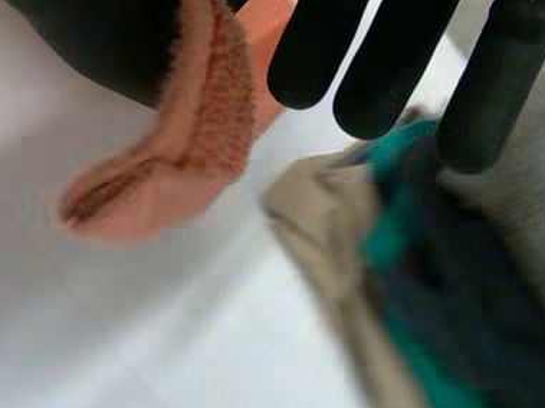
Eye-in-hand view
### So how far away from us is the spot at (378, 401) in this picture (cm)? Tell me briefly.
Roughly 31 centimetres from the viewpoint.

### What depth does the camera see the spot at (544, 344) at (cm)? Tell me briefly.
Roughly 24 centimetres from the viewpoint.

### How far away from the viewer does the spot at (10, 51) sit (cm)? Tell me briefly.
Maybe 26 centimetres.

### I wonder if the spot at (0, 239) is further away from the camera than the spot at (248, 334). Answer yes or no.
no

